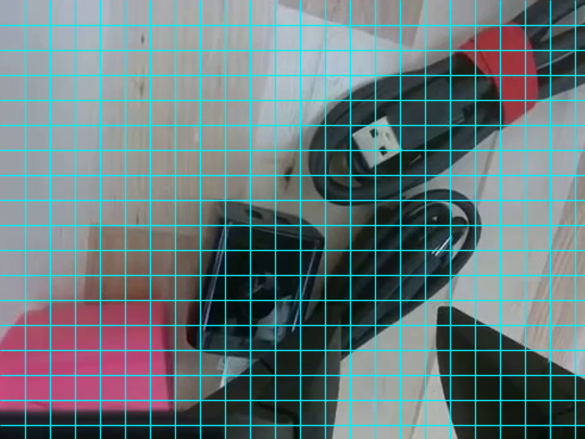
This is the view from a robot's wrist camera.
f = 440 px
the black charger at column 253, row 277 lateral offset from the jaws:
3.7 centimeters to the left
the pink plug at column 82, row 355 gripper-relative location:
7.7 centimeters to the left, 0.8 centimeters down and 0.3 centimeters back
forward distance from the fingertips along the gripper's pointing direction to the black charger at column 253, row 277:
1.4 centimeters
